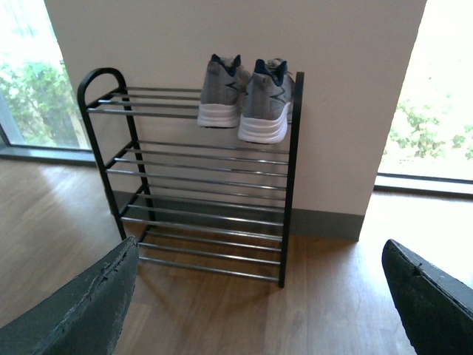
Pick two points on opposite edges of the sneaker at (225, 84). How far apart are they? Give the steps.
Actual size: about 13.7 cm
Edges: (215, 127), (231, 59)
Size in pixels = sqrt((231 - 215)^2 + (127 - 59)^2) = 70 px
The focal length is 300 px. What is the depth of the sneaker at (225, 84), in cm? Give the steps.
Depth = focal length * actual size / size in pixels = 300 * 13.7 / 70 = 58.7 cm
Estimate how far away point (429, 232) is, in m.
1.013
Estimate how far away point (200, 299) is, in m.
0.820
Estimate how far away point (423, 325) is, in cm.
8.0
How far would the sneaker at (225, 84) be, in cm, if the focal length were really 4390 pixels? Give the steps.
Depth = focal length * actual size / size in pixels = 4390 * 13.7 / 70 = 859.2 cm
